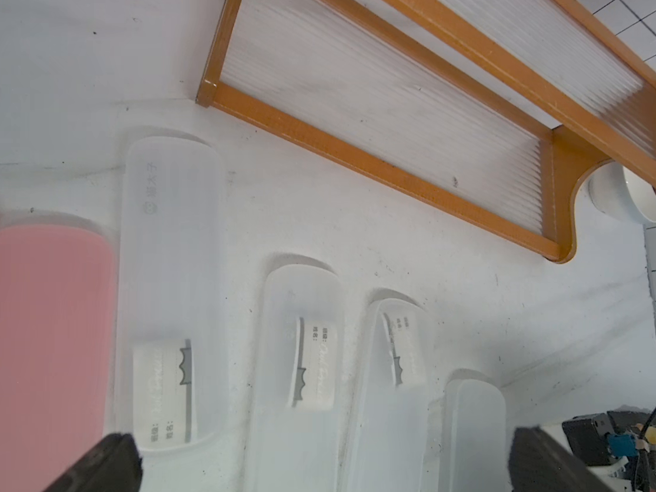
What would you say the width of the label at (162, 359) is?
Close to 3.9 centimeters.
